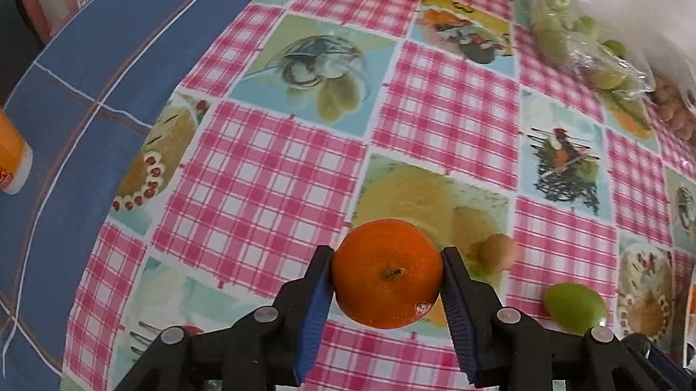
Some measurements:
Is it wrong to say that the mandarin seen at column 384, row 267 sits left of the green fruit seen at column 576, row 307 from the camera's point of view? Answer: no
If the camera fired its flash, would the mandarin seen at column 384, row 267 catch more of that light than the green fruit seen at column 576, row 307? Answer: yes
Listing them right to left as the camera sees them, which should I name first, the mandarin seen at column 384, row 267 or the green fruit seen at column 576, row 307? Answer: the green fruit
